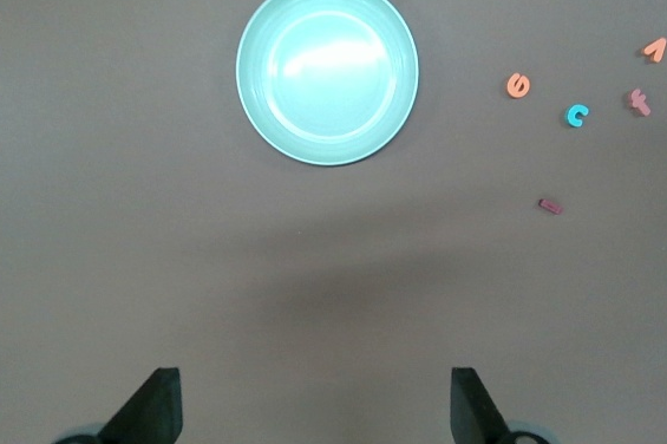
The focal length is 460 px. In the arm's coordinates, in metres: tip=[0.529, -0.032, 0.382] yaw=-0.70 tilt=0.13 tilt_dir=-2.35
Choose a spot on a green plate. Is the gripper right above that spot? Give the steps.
Green plate: pixel (327, 71)
Going straight down, the gripper lands at: (340, 187)
Error right in the image ≈ -0.011 m
Error up in the image ≈ 0.133 m
Image right, in the arm's axes = (cos(yaw), sin(yaw)) = (cos(-0.70), sin(-0.70)) = (0.765, -0.644)
Image up, in the arm's axes = (-sin(yaw), cos(yaw)) = (0.644, 0.765)
Move = error right * image right + error up * image up = -0.011 * (0.765, -0.644) + 0.133 * (0.644, 0.765) = (0.077, 0.109) m
Goal = tip + move = (0.529, -0.032) + (0.077, 0.109) = (0.606, 0.077) m
Length of the move = sqrt(0.077^2 + 0.109^2) = 0.133 m
Lined up (within 0.02 m)? 0.133 >= 0.02, so no
